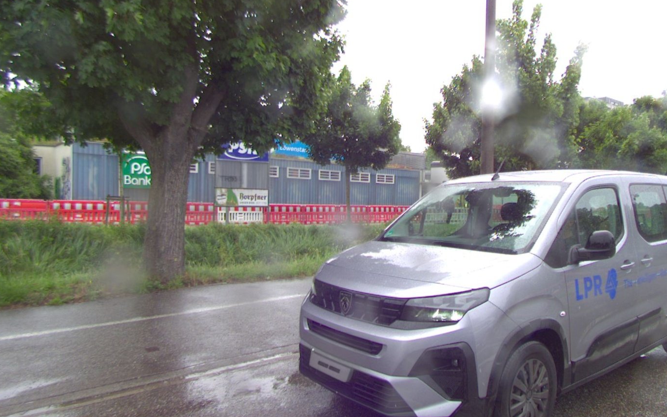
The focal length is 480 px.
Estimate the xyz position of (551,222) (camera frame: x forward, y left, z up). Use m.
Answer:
(3.27, -1.51, -0.10)

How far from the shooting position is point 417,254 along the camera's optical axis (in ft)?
11.1

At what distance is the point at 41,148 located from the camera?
1278 inches

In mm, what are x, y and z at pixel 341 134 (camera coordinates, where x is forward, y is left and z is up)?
(19010, -334, 2792)

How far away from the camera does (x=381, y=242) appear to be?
4071 mm

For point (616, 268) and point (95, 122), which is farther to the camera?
point (95, 122)

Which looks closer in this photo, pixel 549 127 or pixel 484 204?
pixel 484 204

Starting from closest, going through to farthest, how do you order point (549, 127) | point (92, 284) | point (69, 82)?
point (69, 82) < point (92, 284) < point (549, 127)

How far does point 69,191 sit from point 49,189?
6.00 metres

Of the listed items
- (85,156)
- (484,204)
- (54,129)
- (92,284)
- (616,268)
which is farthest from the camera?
(85,156)

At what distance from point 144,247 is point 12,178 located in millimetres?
25407

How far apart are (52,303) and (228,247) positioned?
8.48 meters

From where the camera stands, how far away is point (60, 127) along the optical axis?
8677 millimetres

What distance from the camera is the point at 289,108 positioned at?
9698 mm

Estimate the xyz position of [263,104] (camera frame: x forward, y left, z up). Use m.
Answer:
(10.29, 1.45, 2.10)

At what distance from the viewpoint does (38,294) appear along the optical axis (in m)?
7.01

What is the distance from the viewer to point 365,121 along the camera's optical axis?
18464 millimetres

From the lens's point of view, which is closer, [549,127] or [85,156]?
[549,127]

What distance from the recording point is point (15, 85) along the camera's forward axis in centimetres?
802

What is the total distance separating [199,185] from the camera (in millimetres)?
32540

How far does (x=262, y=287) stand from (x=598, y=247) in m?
5.63

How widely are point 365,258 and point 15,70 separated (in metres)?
5.54

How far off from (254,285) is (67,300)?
106 inches
